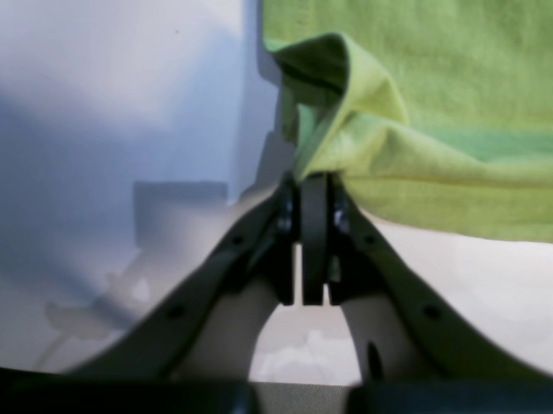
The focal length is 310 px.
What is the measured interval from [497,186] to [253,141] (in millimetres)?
111

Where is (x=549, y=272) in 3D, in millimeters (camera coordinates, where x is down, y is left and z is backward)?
(35, -146, -151)

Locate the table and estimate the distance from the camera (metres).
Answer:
(76, 115), 0.147 metres

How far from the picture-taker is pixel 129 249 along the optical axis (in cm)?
16.3

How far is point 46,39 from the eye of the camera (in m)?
0.138

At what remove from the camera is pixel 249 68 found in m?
0.137

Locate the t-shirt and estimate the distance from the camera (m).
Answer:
(480,115), 0.129 m

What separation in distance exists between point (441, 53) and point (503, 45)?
26mm

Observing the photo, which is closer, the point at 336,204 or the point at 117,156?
the point at 336,204

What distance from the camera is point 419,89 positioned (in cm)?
12.9

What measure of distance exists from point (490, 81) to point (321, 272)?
11.1cm

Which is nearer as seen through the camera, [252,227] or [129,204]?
[252,227]

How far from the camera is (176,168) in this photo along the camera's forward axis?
0.151 meters

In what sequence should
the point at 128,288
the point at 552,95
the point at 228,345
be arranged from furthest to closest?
the point at 128,288, the point at 552,95, the point at 228,345

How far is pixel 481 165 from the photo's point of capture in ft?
0.404

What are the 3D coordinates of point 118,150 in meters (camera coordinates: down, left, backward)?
(-0.026, 0.071, -0.150)

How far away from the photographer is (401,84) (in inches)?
5.07

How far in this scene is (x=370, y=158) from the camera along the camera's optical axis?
4.94 inches

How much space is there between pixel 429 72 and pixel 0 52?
180 millimetres
